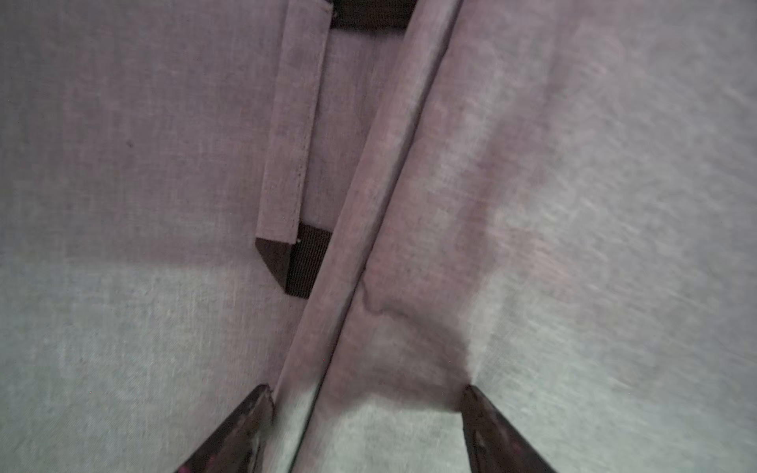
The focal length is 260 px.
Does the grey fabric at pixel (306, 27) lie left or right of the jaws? Should be left.
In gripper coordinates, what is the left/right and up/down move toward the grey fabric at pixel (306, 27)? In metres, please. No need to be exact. You'd move 0.03 metres left and 0.11 metres up.
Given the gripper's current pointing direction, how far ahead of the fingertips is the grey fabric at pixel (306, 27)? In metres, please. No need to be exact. 0.07 metres from the fingertips.
